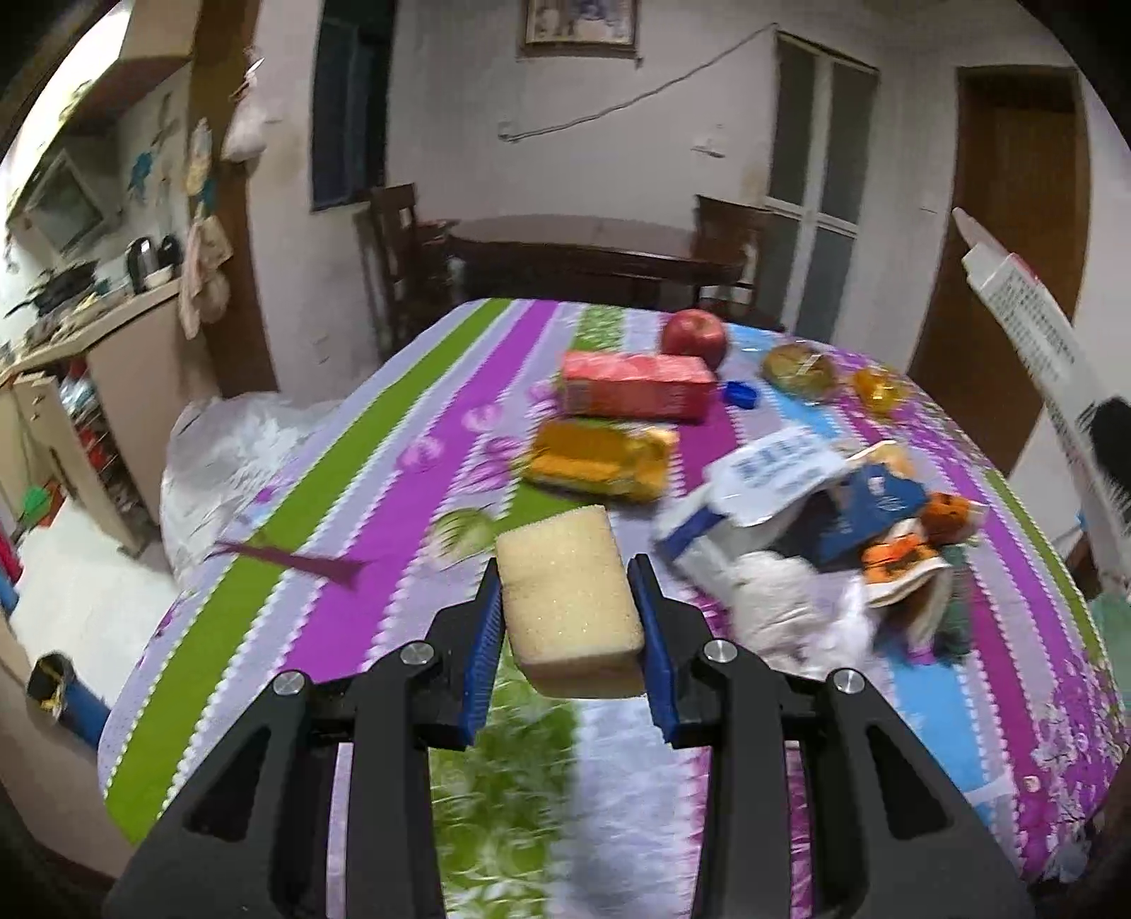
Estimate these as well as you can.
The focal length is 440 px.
Prompt: If a laser dot intended for the yellow sponge block at column 566, row 598 fell on the white rag, would the dot be off to the right or left of where it should be?
Response: Right.

Prompt: In a depth map from this camera where larger values mean farther, would the yellow sponge block at column 566, row 598 have a larger value than the white rag?
Response: No.

Prompt: First claim: the apple is nearer the camera than the white rag. Second claim: the white rag is nearer the camera than the apple. Which is false, the first claim or the second claim?
Response: The first claim.

Prompt: After a horizontal flip of this frame, like a selfie preview, where would the white rag appear: right or left?
Response: Left.

Prompt: Would the right arm have the shorter reach to the wipes pouch, if arms stood at the photo's left and right edges?
Response: Yes.

Prompt: A gripper starting at the camera moves straight at a fixed speed. Which of the blue cap at column 743, row 394 or the wipes pouch takes less time to reach?
Response: The wipes pouch.

